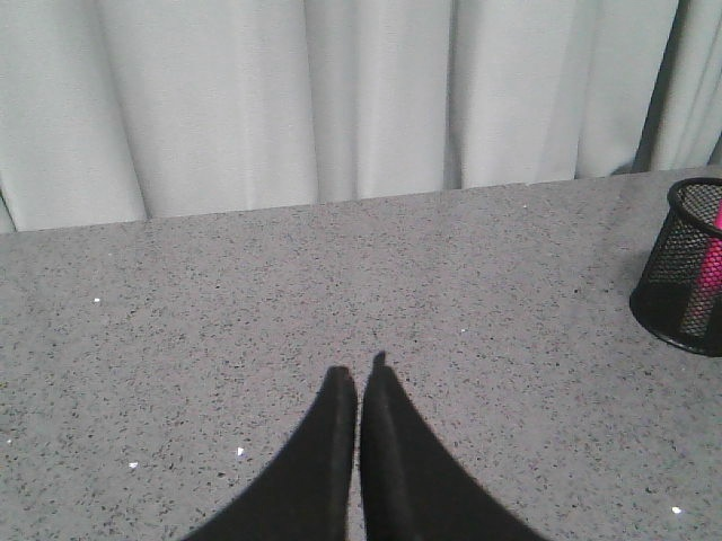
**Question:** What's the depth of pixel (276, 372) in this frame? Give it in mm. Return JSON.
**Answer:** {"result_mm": 363}

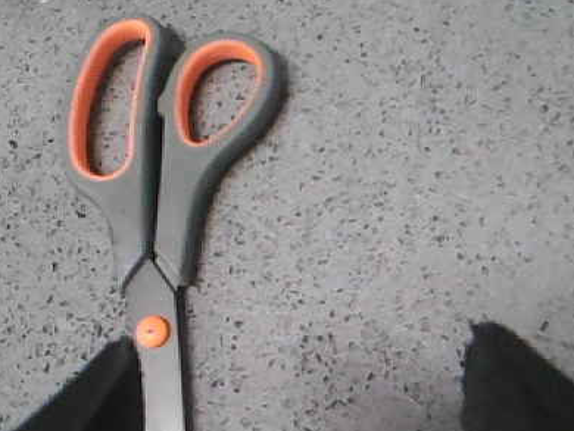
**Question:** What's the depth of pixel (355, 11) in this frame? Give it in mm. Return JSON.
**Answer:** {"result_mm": 267}

